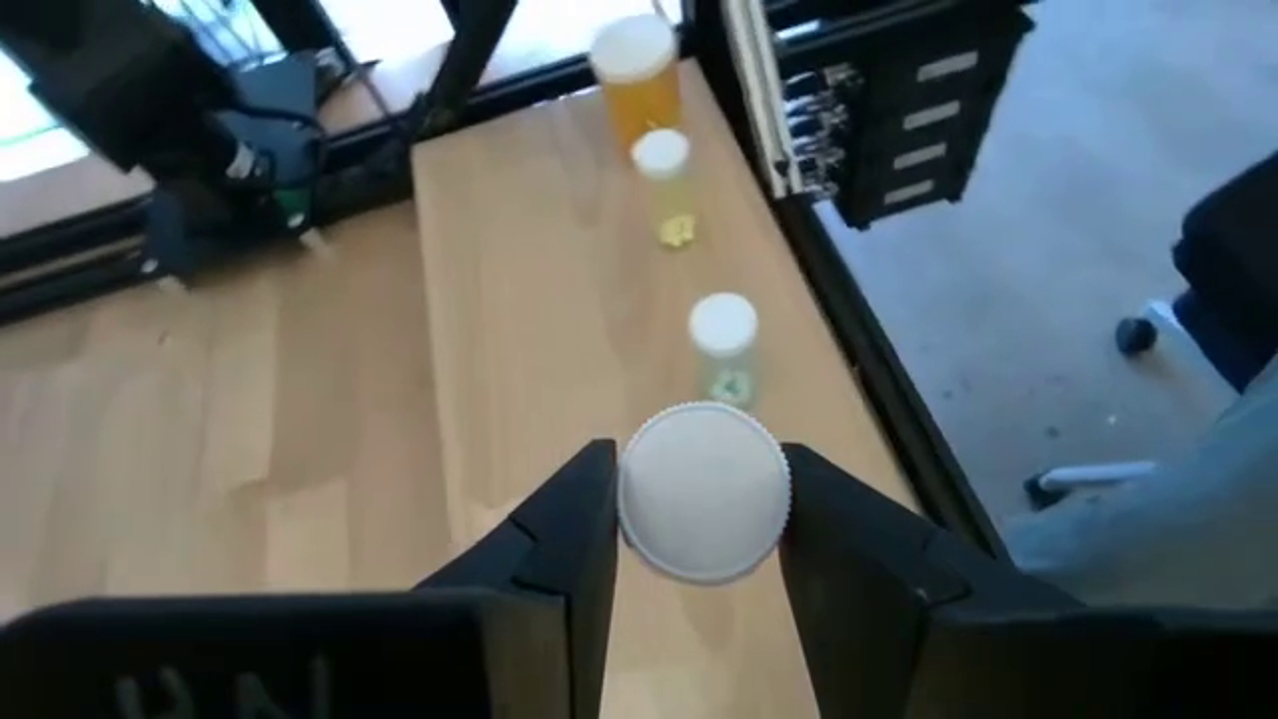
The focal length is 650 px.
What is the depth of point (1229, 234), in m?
0.630
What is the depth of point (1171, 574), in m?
0.571
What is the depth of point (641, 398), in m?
0.311
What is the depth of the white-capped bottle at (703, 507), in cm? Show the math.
Actual size ≈ 2.7 cm
Edges: (703, 402), (703, 584)
Size in pixels = 584 - 402 = 182 px
Depth = focal length · actual size / size in pixels = 650 · 2.7 / 182 = 9.6 cm
